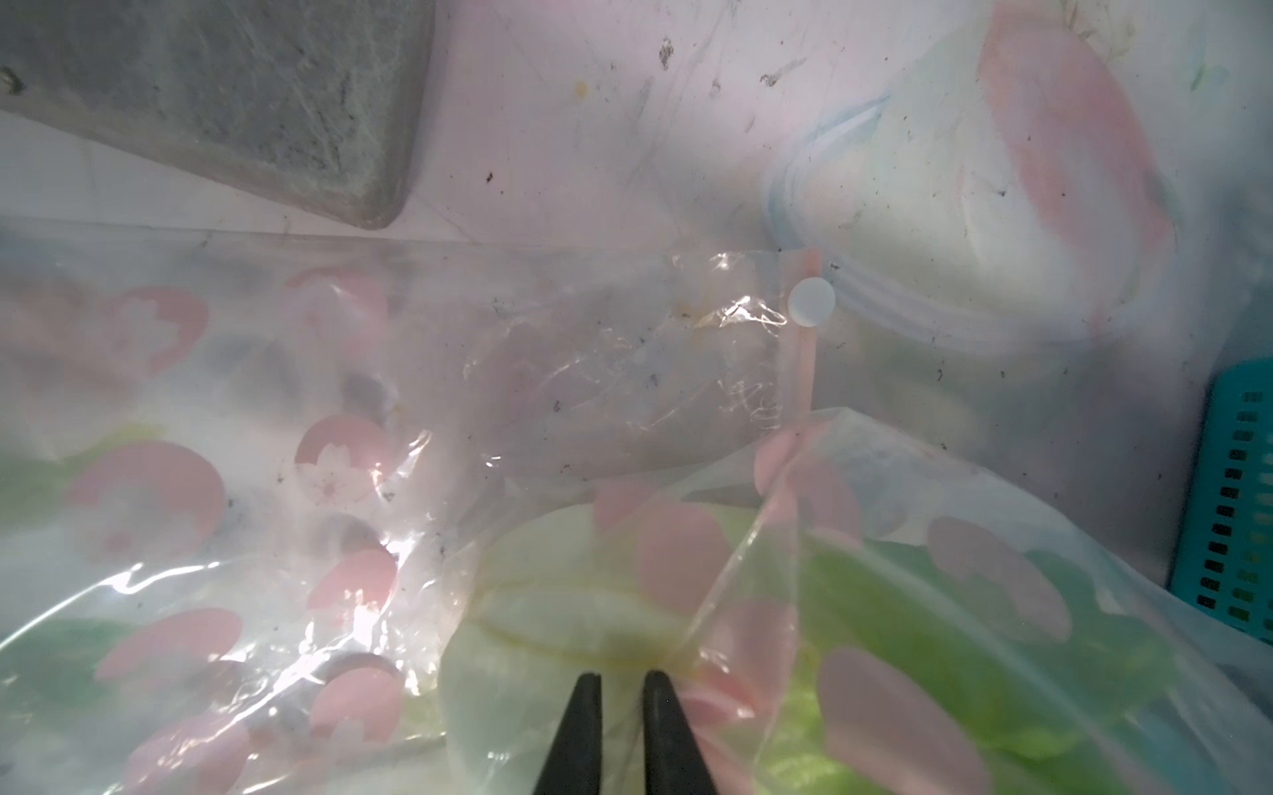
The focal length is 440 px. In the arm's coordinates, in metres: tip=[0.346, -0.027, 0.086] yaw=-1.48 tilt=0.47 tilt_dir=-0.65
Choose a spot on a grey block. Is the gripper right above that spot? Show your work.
Grey block: pixel (267, 95)
Where the gripper would land: (558, 546)
Offset right in the image ~ -0.068 m
Offset up in the image ~ 0.118 m
Image right, in the arm's axes = (cos(yaw), sin(yaw)) = (cos(-1.48), sin(-1.48)) = (0.091, -0.996)
Image up, in the arm's axes = (-sin(yaw), cos(yaw)) = (0.996, 0.091)
Move = offset right * image right + offset up * image up = -0.068 * (0.091, -0.996) + 0.118 * (0.996, 0.091) = (0.111, 0.078) m
Goal = tip + move = (0.346, -0.027) + (0.111, 0.078) = (0.457, 0.051) m
Length of the move = sqrt(0.111**2 + 0.078**2) = 0.136 m
Lined up (within 0.02 m)? 0.136 >= 0.02, so no
